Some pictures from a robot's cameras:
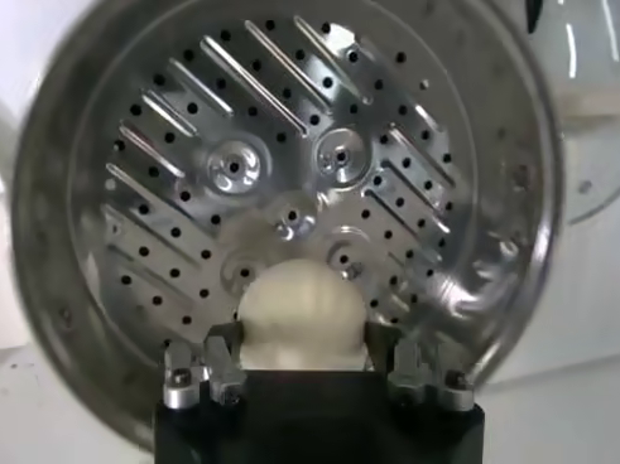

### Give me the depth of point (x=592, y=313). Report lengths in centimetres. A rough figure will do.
58

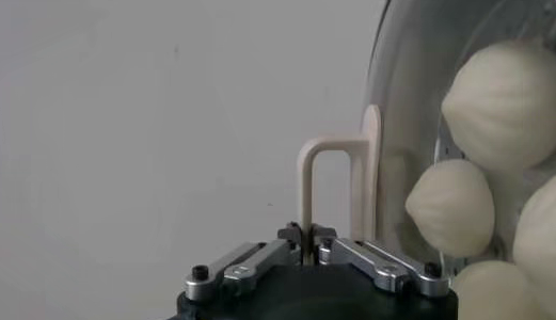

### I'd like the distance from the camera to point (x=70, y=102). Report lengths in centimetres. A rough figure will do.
52

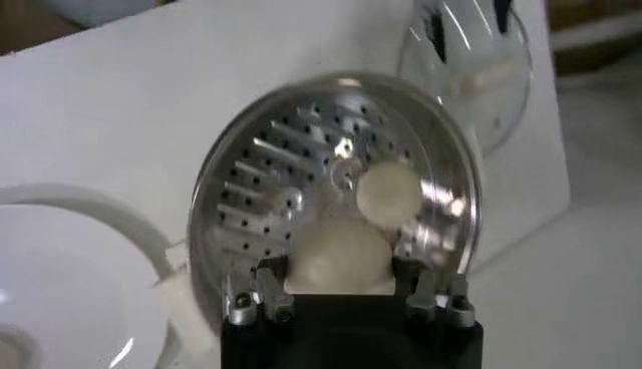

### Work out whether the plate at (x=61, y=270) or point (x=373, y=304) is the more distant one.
plate at (x=61, y=270)

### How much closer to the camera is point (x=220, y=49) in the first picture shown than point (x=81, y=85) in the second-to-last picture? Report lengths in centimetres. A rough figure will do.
28

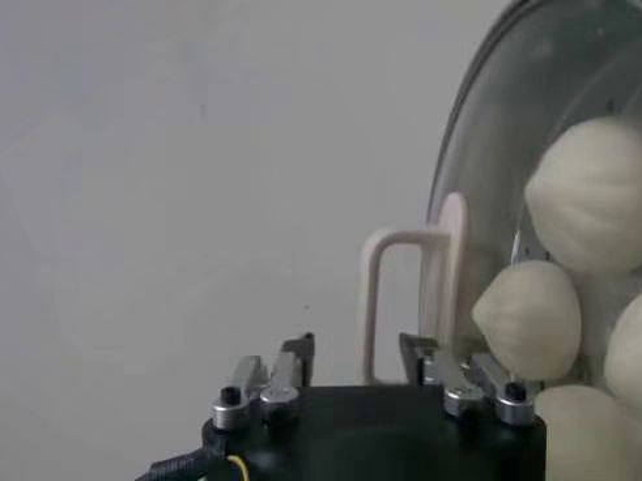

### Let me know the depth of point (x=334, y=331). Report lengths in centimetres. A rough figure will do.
52

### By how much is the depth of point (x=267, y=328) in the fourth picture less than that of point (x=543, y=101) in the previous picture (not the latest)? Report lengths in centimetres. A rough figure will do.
12

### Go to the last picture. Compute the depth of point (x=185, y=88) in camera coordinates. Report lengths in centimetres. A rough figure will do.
51

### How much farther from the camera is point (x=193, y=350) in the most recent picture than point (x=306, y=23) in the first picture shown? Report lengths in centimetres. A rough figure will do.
28

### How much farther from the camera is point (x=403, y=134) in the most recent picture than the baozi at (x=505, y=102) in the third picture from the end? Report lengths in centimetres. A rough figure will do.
32

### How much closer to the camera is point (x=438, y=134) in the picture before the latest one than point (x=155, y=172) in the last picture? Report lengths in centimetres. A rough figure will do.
17

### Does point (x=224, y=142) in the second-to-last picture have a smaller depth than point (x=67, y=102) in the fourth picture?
yes

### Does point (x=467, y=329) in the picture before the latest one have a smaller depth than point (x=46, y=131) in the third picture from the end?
yes

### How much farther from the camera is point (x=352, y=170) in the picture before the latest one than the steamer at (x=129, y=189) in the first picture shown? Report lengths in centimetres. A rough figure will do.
12

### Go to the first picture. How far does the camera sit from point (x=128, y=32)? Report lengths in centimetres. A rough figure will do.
20

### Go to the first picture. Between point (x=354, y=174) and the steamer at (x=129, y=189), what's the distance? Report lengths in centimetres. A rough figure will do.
14

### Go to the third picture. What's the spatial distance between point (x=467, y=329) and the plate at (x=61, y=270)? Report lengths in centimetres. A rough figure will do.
48

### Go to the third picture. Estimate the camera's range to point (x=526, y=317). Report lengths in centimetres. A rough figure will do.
52

